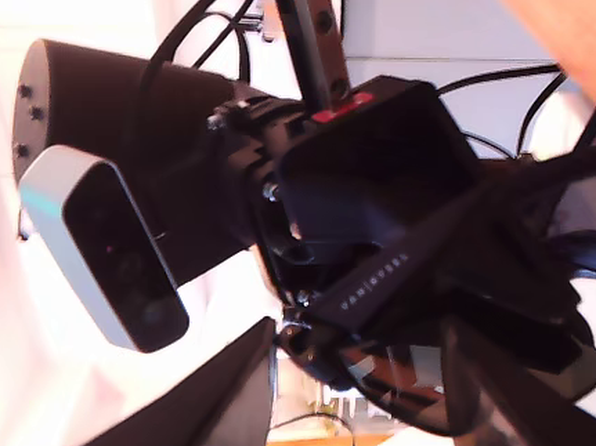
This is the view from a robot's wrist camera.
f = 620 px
- How far off is the spot at pixel column 430, row 141 from whoever took this picture? No need to be exact.
- Somewhere near 194 mm.
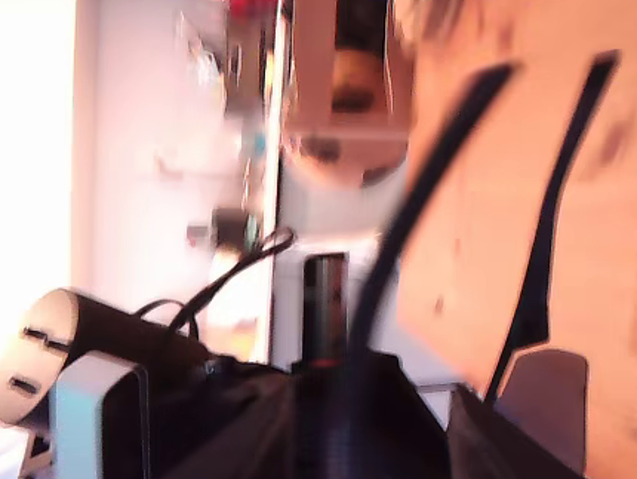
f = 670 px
- How far off is the spot at pixel column 325, row 364 from whoever took this picture? No need to be exact.
- Somewhere near 258 mm.
